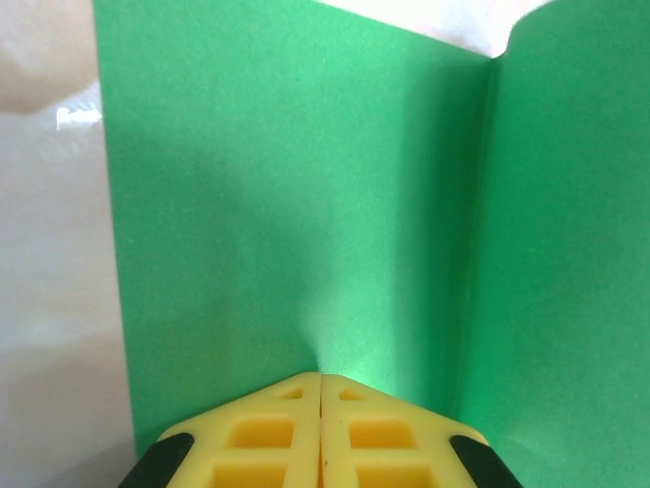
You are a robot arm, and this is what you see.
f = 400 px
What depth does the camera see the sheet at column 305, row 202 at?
0.070 m
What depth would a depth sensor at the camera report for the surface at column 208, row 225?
0.061 m
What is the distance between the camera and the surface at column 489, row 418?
0.101 m
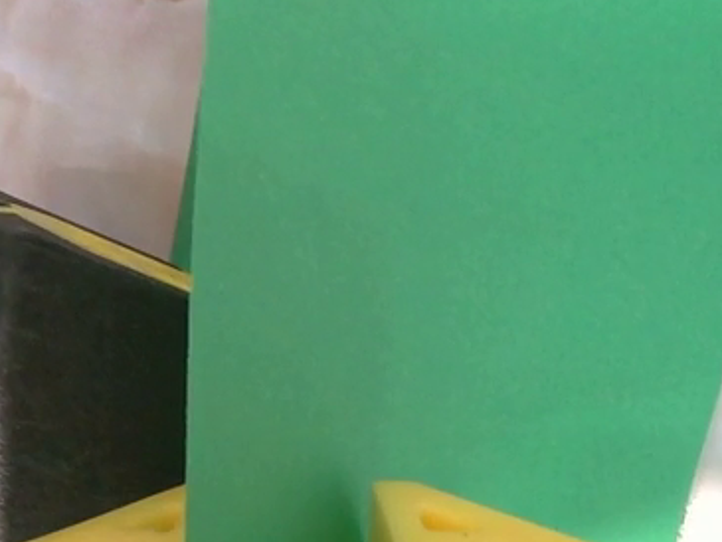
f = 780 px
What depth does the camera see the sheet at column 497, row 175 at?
0.115 m
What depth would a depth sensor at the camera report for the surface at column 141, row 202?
0.149 m
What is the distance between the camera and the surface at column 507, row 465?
0.118 m
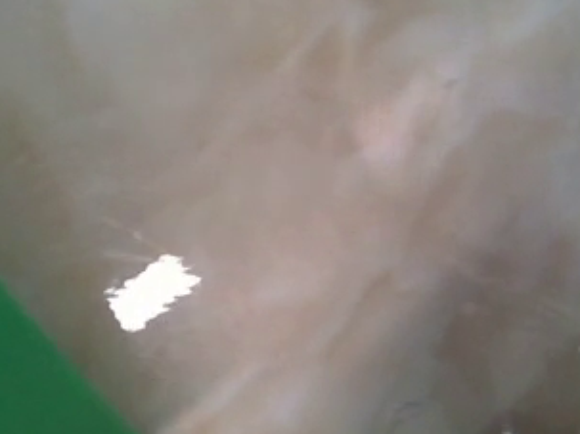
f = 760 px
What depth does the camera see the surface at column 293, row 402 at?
0.117 m
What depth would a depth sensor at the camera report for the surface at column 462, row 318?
0.140 m
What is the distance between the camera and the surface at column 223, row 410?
0.109 m
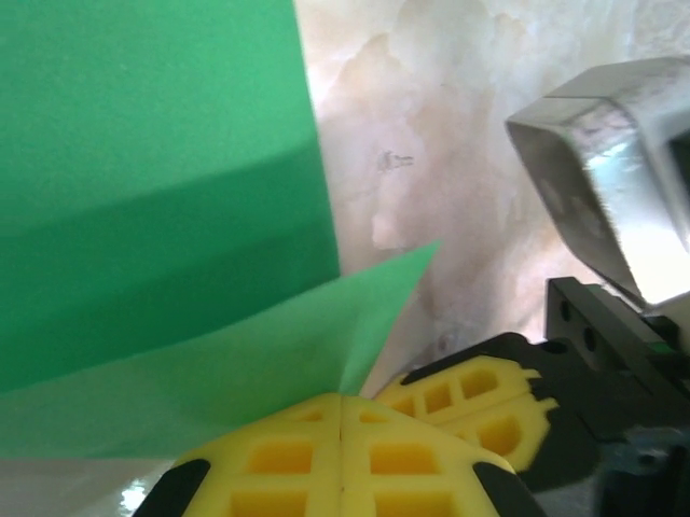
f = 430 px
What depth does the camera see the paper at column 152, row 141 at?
0.074 m
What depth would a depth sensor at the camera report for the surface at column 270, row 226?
0.093 m
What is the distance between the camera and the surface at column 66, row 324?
0.070 m
